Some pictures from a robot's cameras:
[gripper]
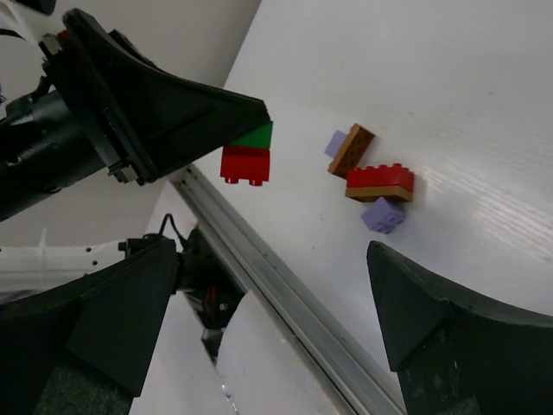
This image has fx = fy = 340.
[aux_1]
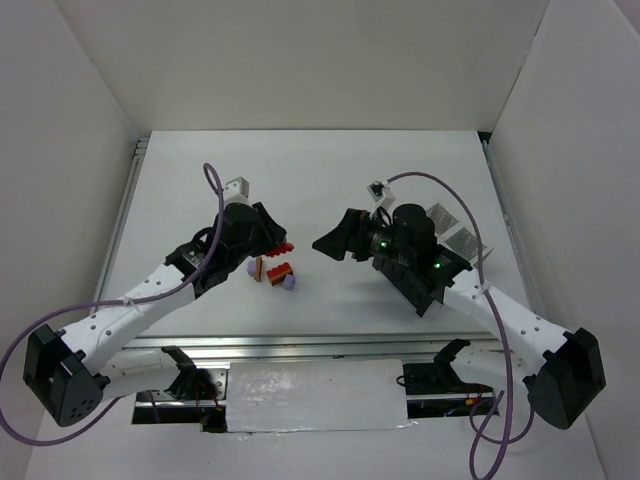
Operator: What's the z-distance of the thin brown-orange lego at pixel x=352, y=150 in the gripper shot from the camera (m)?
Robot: 0.397
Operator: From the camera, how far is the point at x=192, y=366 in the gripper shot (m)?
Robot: 0.577
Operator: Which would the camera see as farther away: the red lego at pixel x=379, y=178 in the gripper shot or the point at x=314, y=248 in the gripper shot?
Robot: point at x=314, y=248 in the gripper shot
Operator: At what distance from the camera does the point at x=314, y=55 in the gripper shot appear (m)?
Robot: 0.502
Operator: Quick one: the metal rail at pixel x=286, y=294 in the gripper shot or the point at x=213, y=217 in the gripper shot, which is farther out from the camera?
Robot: point at x=213, y=217 in the gripper shot
